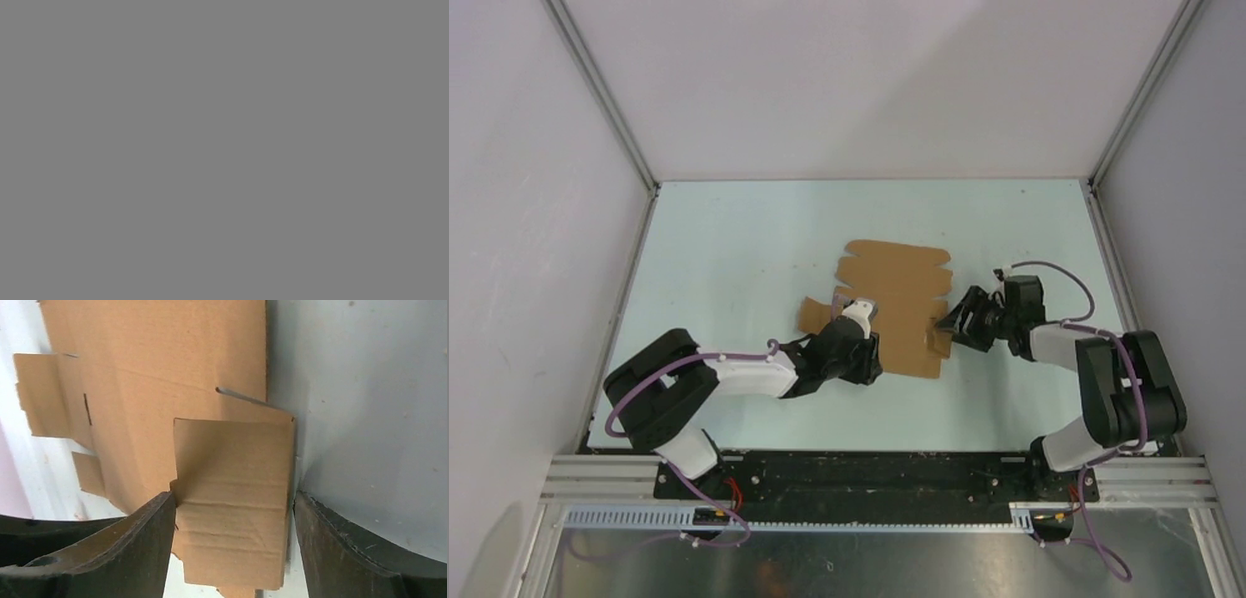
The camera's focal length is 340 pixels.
**Determine if the paper box at 157,346 is positioned left of the end effector. Yes or no?**
yes

**would 20 cm of forward travel leave the gripper short of the paper box at 157,346
Yes or no?**
no

